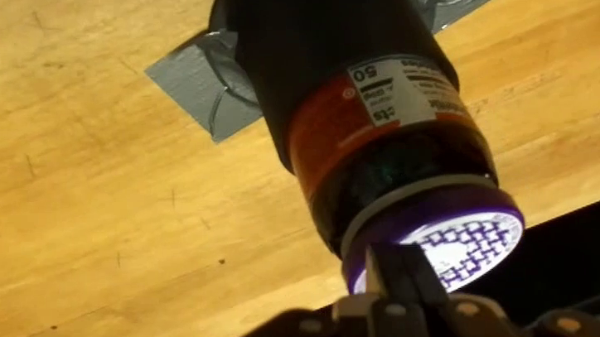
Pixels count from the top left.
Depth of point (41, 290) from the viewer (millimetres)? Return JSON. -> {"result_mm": 411}
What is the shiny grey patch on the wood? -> It looks like a piece of duct tape.
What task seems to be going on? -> A robot gripper seems to be handling the purple-rimmed lid of a bottle.
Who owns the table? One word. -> Unknown
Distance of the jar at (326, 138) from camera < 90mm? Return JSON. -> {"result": false}
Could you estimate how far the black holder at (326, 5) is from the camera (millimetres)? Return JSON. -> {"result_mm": 234}
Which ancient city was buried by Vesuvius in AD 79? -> Pompeii
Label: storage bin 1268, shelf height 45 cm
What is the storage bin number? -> Bin 1268
